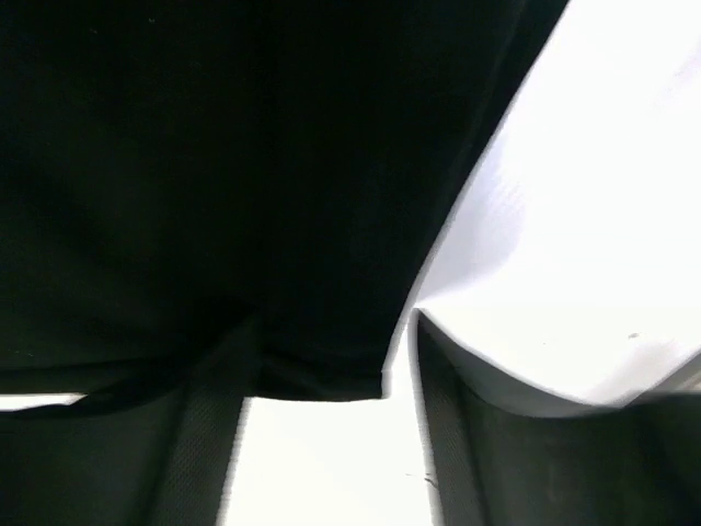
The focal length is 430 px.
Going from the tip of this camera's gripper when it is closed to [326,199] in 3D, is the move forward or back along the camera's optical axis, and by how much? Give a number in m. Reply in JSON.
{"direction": "back", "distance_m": 0.024}

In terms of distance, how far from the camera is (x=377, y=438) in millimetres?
214

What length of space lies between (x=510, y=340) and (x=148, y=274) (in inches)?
5.51

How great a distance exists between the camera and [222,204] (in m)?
0.123

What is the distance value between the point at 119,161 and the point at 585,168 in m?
0.133

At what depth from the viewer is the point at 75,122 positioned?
104mm

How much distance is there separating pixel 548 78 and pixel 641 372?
0.164 metres

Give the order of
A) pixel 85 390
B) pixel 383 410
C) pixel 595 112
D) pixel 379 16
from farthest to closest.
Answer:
pixel 383 410 > pixel 85 390 > pixel 595 112 > pixel 379 16

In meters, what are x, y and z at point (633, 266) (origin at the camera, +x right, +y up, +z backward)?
(0.106, 0.000, -0.160)

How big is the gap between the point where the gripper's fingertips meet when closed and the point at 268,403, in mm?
61

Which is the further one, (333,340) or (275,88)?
(333,340)

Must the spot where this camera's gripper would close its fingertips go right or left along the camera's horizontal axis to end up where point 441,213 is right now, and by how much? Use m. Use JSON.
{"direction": "right", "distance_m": 0.034}

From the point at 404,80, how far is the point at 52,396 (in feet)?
0.546

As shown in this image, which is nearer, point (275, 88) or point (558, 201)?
point (275, 88)

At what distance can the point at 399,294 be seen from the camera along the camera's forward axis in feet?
0.499

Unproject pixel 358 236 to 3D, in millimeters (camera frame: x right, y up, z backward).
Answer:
(3, 10, -135)

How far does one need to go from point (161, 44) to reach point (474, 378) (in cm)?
10.0

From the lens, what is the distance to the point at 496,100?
0.114m

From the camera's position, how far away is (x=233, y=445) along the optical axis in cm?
12.0

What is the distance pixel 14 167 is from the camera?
108mm

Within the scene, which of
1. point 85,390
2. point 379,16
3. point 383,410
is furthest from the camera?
point 383,410

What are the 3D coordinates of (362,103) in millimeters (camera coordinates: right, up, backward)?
(3, 42, -110)

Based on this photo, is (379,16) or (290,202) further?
(290,202)

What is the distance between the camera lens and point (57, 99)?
10.0 centimetres

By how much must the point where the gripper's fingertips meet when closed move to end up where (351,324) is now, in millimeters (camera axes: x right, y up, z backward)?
(6, -5, -9)

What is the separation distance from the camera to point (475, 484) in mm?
74

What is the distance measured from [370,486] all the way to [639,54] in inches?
9.22
